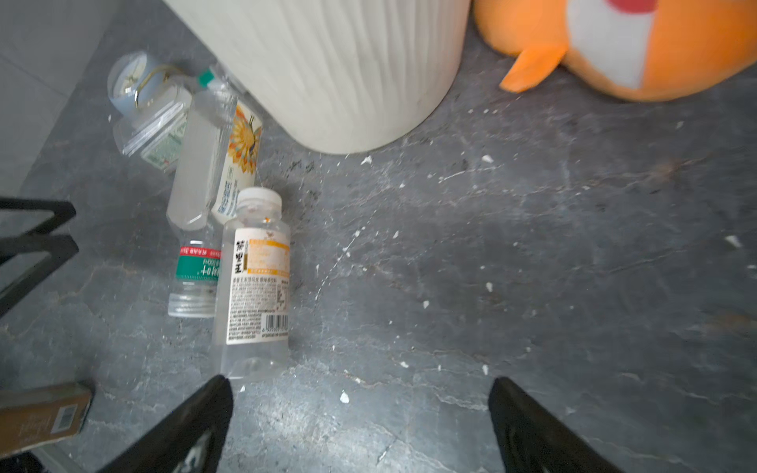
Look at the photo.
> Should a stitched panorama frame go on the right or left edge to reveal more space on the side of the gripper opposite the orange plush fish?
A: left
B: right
A
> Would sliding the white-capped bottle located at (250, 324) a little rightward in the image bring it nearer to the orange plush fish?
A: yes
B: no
A
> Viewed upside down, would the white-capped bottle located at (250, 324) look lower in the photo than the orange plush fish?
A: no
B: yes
A
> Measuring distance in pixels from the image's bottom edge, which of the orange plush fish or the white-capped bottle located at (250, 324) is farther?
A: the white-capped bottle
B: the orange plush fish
B
